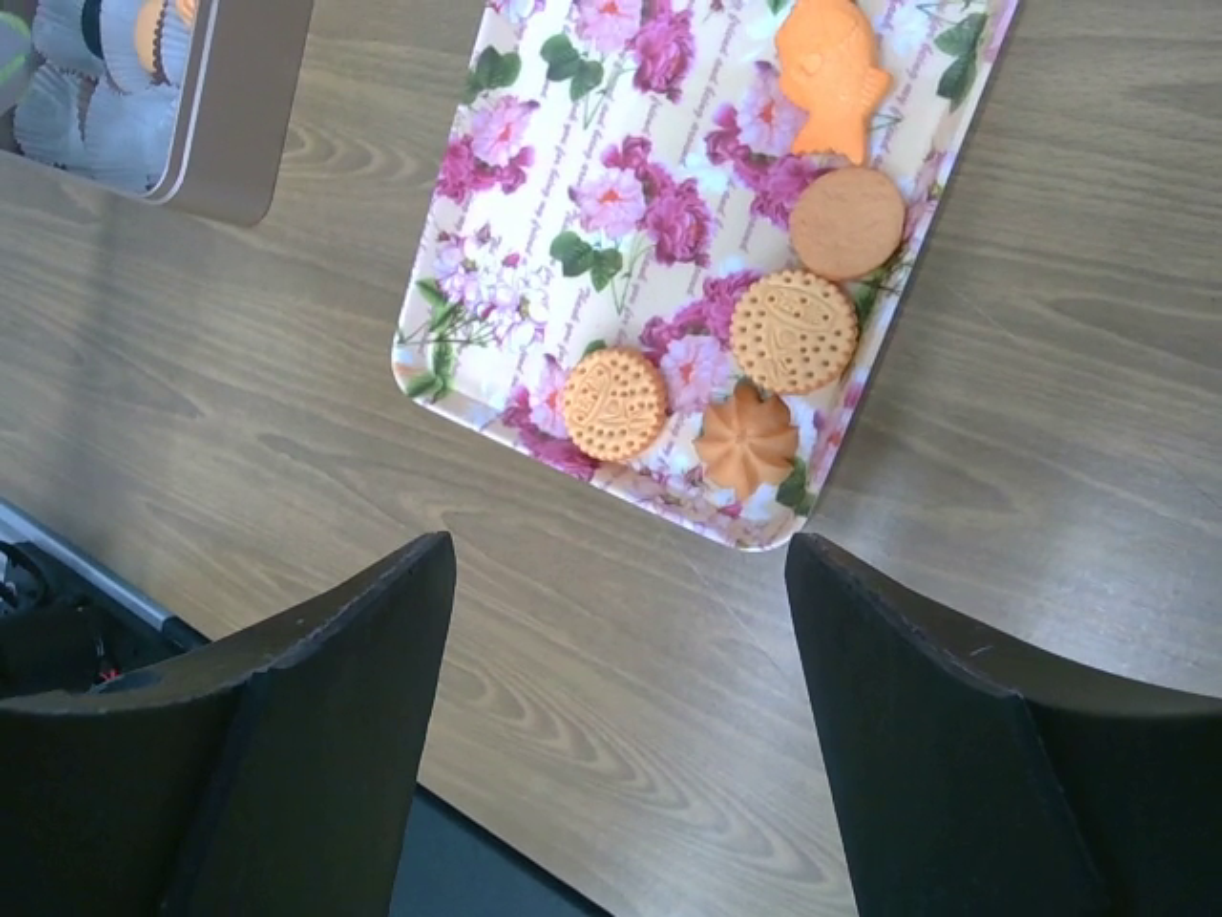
Suppose you stand behind the camera facing the same way. Which shoulder, right or left, is the orange dotted cookie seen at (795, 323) closer to?
Right.
A hand reaching in from which edge of the photo is more likely to knock the orange dotted cookie, right or left?
Right.
